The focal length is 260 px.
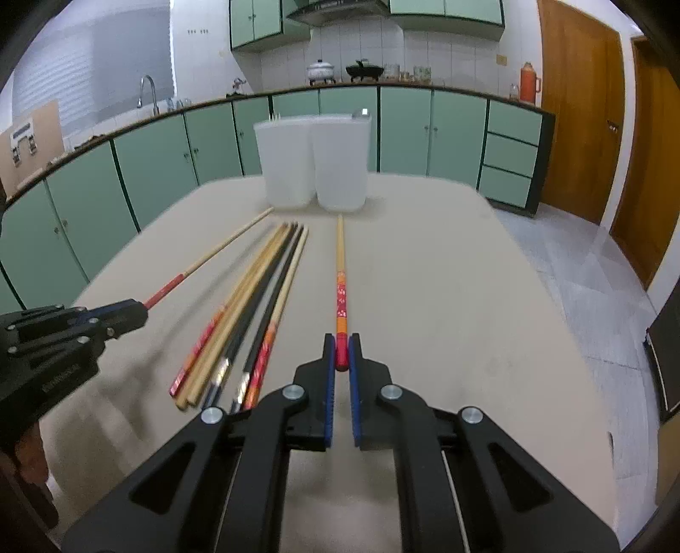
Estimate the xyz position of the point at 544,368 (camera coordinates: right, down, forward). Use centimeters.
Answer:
(15.2, 6.7, 14.2)

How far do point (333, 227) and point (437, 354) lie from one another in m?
0.195

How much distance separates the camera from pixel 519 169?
131.3cm

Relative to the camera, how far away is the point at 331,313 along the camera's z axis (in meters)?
0.200

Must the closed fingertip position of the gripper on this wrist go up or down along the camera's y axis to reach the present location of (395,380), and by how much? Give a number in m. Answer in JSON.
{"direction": "down", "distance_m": 0.028}

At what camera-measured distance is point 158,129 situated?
3.385 feet

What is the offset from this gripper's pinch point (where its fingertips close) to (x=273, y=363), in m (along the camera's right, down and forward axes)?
(-0.046, 0.021, 0.036)

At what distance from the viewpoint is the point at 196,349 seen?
0.167 m

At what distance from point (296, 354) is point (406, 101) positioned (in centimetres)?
179.3

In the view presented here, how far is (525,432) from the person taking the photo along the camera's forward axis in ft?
0.359

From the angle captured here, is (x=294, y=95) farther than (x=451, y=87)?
Yes

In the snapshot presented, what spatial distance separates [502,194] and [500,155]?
27.8 centimetres

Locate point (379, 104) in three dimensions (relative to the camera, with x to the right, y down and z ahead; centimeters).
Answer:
(26.3, -119.6, 148.7)

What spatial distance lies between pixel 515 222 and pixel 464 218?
1494 mm

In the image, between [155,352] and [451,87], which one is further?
[451,87]

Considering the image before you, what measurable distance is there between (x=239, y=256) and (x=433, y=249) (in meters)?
0.206

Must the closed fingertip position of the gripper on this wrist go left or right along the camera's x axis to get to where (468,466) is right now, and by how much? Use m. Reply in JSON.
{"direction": "right", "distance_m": 0.029}

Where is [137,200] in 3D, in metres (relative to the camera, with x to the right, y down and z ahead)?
(-1.152, -0.442, 1.088)

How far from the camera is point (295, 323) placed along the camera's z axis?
19.3 cm

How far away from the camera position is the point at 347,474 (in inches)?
4.25

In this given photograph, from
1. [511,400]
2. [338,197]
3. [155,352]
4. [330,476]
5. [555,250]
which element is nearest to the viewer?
[330,476]

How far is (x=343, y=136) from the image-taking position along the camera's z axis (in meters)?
0.277

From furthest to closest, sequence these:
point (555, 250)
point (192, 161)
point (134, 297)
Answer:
point (192, 161)
point (555, 250)
point (134, 297)

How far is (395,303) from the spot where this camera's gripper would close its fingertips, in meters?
0.089

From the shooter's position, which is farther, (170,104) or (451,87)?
(170,104)

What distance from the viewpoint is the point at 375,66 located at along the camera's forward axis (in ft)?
4.898

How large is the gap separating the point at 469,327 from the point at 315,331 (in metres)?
0.117
